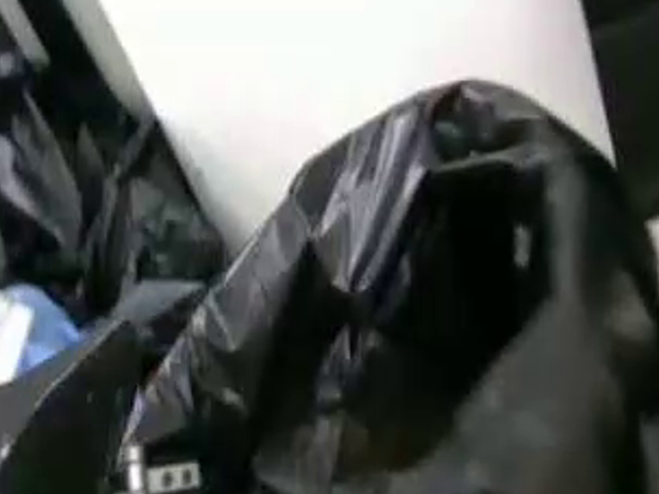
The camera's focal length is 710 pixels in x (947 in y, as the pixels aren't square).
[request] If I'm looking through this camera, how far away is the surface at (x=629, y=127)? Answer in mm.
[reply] 446 millimeters.
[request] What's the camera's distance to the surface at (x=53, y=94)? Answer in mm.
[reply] 1148 millimeters.
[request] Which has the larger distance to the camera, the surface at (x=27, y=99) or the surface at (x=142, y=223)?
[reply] The surface at (x=27, y=99).
